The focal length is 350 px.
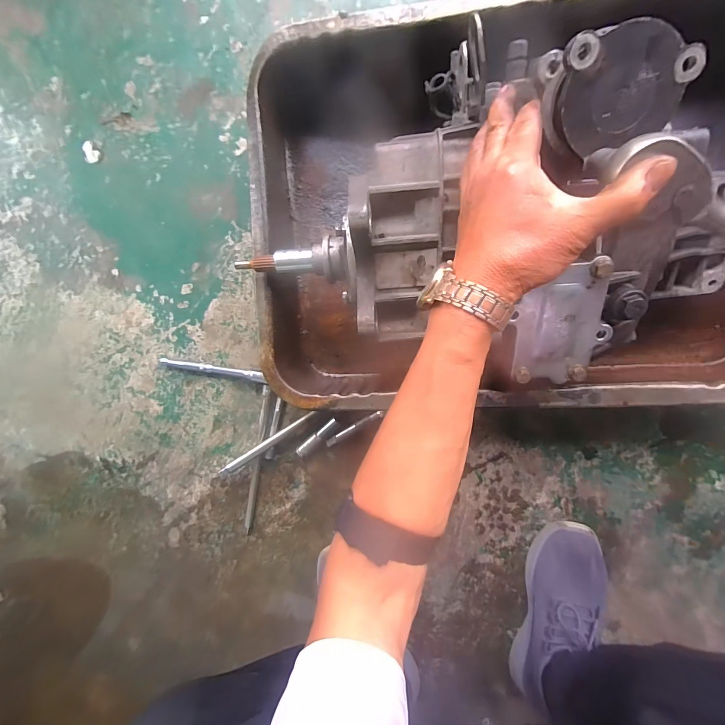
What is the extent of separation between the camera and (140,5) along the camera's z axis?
1.695 feet

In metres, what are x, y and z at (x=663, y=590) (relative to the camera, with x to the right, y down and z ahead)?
(0.429, 0.326, 0.506)

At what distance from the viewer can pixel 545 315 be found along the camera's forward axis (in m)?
0.335

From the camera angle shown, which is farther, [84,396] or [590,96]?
[84,396]

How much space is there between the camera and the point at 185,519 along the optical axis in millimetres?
606

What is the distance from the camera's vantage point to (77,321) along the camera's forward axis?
0.580 metres

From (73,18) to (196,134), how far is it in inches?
10.15

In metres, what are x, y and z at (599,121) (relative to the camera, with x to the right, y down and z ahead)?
(0.160, -0.162, 0.239)

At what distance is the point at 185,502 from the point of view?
599 millimetres

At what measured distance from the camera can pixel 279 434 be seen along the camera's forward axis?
0.541m

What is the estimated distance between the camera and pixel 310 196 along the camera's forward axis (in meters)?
0.505

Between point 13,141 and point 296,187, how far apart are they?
0.490 metres

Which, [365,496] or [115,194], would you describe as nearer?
[365,496]

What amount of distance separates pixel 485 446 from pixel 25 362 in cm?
76.5

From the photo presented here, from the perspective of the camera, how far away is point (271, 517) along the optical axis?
57.5 cm

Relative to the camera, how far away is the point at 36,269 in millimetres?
591

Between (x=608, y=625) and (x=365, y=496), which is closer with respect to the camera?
(x=365, y=496)

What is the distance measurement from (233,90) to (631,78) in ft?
1.648

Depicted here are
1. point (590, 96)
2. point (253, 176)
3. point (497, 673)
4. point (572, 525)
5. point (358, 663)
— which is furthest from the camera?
point (497, 673)

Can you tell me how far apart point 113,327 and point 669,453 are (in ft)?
2.809

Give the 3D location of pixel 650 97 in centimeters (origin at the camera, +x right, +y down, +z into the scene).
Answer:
(18.9, -17.4, 23.2)

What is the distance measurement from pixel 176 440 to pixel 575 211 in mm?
617

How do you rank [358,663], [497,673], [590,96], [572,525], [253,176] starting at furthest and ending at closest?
1. [497,673]
2. [572,525]
3. [253,176]
4. [590,96]
5. [358,663]
